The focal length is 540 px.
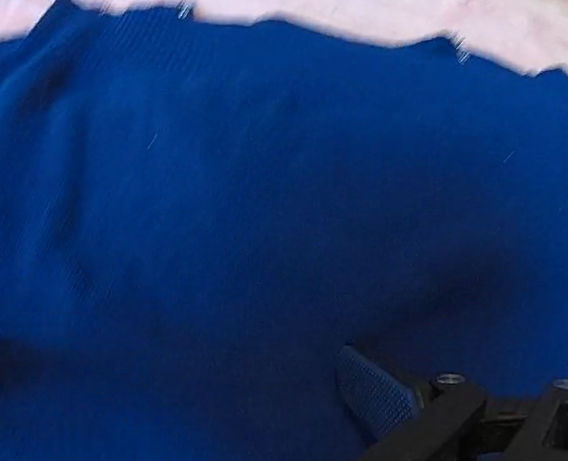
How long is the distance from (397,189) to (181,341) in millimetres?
107

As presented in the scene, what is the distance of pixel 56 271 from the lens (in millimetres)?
151

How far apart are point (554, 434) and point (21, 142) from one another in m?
0.190

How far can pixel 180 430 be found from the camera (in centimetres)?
12.9

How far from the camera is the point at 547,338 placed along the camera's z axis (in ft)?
0.588

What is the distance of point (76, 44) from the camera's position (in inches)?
9.38

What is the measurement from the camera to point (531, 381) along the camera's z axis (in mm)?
166

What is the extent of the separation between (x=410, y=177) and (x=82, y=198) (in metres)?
0.129

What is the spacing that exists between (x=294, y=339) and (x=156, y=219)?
6.0 centimetres

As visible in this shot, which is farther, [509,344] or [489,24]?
[489,24]

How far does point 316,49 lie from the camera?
0.280 meters

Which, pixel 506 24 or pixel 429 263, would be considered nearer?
pixel 429 263

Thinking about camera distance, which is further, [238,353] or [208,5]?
[208,5]

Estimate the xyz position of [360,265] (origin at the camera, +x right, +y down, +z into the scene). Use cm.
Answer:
(2.6, 1.2, 18.0)

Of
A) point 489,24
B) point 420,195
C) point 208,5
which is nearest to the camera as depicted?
point 420,195

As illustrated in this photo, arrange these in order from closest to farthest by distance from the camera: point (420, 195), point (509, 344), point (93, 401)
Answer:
point (93, 401)
point (509, 344)
point (420, 195)

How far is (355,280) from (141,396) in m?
0.079

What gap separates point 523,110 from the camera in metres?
0.286

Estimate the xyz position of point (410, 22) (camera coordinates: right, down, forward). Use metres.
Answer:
(0.095, -0.145, 0.356)

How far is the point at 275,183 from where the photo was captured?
0.195m

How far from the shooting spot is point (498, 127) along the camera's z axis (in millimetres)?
266

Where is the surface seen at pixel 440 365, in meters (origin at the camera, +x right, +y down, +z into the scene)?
(0.051, 0.042, 0.162)

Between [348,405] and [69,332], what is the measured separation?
0.258ft
